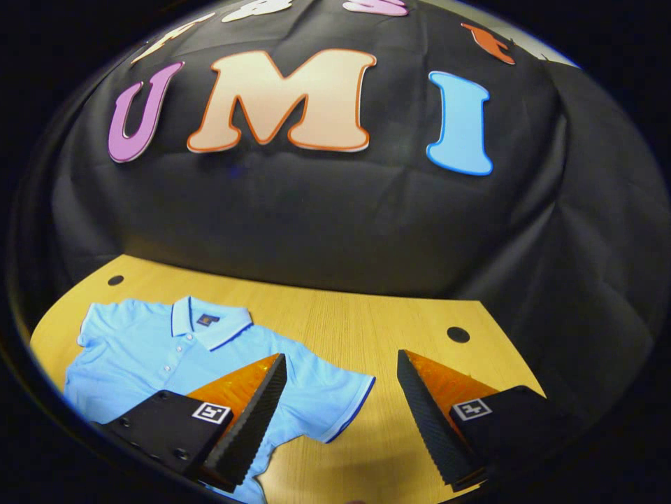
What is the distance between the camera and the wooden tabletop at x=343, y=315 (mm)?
422 mm.
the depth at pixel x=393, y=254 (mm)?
479 mm.
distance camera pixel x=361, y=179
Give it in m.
0.401 m.
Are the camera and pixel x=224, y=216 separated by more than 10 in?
Yes.
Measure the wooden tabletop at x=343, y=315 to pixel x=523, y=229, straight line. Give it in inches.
21.0 in.
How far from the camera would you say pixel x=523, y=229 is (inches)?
17.5 in.
